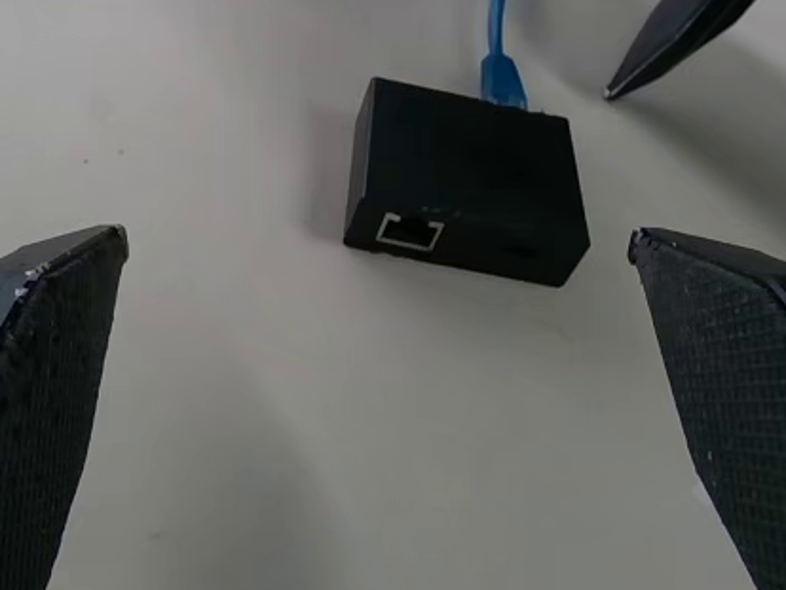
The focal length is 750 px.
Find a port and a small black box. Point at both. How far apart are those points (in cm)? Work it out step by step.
Port: pixel (407, 232), depth ≈ 17.9 cm
Small black box: pixel (460, 181), depth ≈ 17.9 cm
Offset in the image plane ≈ 1.8 cm
Depth offset = 17.9 - 17.9 = 0.0 cm
Straight-line distance = √(offset in the image plane² + depth offset²) = √(1.8² + 0.0²) = 1.8 cm
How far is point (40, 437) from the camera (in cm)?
7.2
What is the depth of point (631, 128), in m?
0.235
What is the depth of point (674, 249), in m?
0.093
